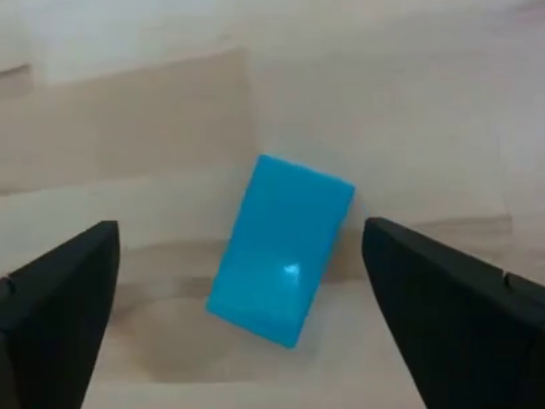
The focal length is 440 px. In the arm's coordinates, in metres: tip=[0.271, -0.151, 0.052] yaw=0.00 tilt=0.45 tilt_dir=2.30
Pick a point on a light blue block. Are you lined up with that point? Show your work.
Light blue block: pixel (283, 250)
Going straight down, the gripper lands at: (285, 218)
Gap right in the image: about -0.001 m
Gap up in the image: about -0.012 m
Image right, in the arm's axes = (cos(yaw), sin(yaw)) = (cos(0.00), sin(0.00)) = (1.000, 0.000)
Image up, in the arm's axes = (-sin(yaw), cos(yaw)) = (0.000, 1.000)
Move = gap right * image right + gap up * image up = -0.001 * (1.000, 0.000) + (-0.012) * (0.000, 1.000) = (-0.001, -0.012) m
New position = tip + move = (0.271, -0.151) + (-0.001, -0.012) = (0.270, -0.163) m
Length of the move = sqrt((-0.001)^2 + (-0.012)^2) = 0.012 m
Lined up (within 0.02 m)? 0.012 < 0.02, so yes
